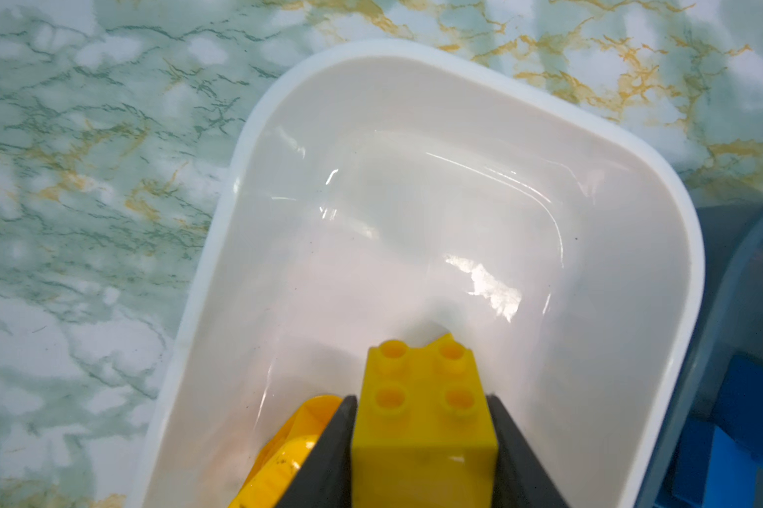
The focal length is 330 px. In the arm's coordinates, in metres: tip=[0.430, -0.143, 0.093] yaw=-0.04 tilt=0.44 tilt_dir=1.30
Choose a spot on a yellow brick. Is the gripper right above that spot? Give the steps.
Yellow brick: pixel (425, 446)
Where the gripper would land: (415, 415)
Gap right in the picture ≈ 0.000 m
Gap up in the picture ≈ 0.006 m, after correcting for the viewing angle (in raw pixels, the point is below the landing spot)
Picture right, in the arm's axes = (cos(yaw), sin(yaw)) = (cos(-0.04), sin(-0.04)) = (0.999, -0.040)
Picture up, in the arm's axes = (-sin(yaw), cos(yaw)) = (0.040, 0.999)
Move = gap right × picture right + gap up × picture up = 0.000 × (0.999, -0.040) + 0.006 × (0.040, 0.999) = (0.000, 0.006) m
Target = tip + move = (0.430, -0.143) + (0.000, 0.006) = (0.430, -0.137) m
Distance to move = √(0.000² + 0.006²) = 0.006 m
Lined up (within 0.02 m)? 0.006 < 0.02, so yes
